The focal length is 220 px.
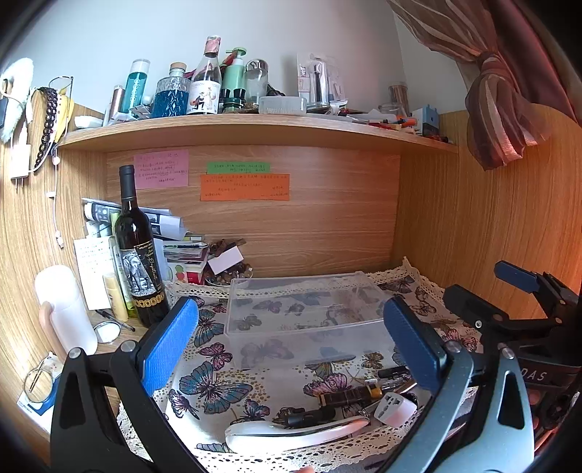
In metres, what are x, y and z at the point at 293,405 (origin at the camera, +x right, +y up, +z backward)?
(0.003, -0.206, -0.212)

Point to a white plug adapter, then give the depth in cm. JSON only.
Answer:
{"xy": [395, 408], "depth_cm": 16.2}

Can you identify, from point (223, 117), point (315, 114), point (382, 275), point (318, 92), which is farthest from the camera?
point (382, 275)

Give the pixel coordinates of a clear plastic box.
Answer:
(302, 313)

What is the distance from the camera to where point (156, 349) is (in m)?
0.065

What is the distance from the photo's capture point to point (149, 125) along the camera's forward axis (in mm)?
232

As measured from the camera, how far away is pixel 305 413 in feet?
0.601

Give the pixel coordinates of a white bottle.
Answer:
(64, 309)

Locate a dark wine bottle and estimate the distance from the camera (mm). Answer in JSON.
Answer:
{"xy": [140, 255], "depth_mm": 298}

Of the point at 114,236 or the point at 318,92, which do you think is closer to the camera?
the point at 114,236

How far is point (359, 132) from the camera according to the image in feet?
0.980

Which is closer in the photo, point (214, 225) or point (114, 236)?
point (114, 236)

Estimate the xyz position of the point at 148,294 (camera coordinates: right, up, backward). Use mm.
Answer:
(-243, -101, -315)

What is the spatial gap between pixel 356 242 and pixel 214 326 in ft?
1.368

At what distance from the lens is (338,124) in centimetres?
28.9

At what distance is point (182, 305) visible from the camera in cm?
9.6

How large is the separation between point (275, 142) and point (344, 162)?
0.609 ft

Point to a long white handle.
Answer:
(291, 431)

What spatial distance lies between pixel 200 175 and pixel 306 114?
0.952 feet

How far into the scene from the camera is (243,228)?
51.8 cm

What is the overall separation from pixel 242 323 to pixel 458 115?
0.602 m

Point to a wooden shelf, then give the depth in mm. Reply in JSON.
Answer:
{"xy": [255, 127], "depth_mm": 291}

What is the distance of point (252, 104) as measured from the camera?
30.0 centimetres
